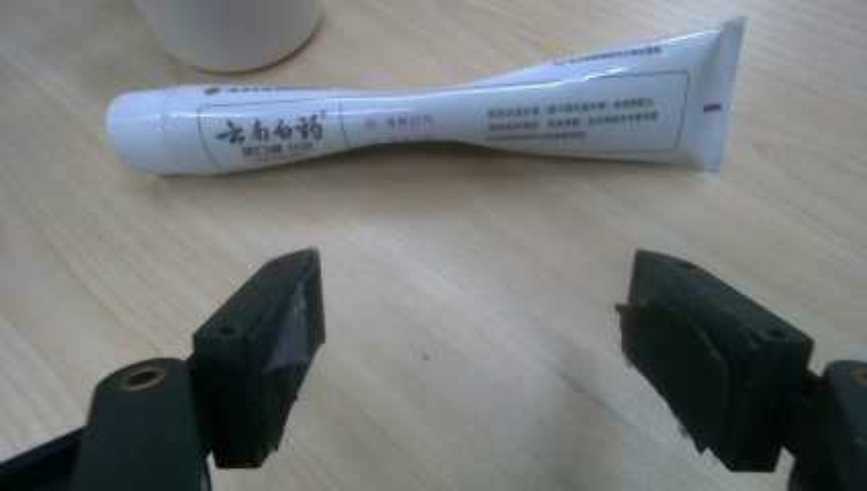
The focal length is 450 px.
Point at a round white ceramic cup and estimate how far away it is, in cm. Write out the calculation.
Pixel: (221, 35)
Edges: (158, 35), (309, 35)
Apparent span = 309 − 158 = 151 px
True span ≈ 5.8 cm
Depth = focal length × true span ÷ apparent span = 450 × 5.8 ÷ 151 = 17.3 cm
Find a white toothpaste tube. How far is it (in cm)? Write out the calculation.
Pixel: (630, 101)
Edges: (132, 166), (731, 94)
Apparent span = √((731 − 132)² + (166 − 94)²) = 603 px
True span ≈ 19.2 cm
Depth = focal length × true span ÷ apparent span = 450 × 19.2 ÷ 603 = 14.3 cm
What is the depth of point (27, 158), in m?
0.166
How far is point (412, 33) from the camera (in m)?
0.193
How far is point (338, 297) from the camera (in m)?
0.134
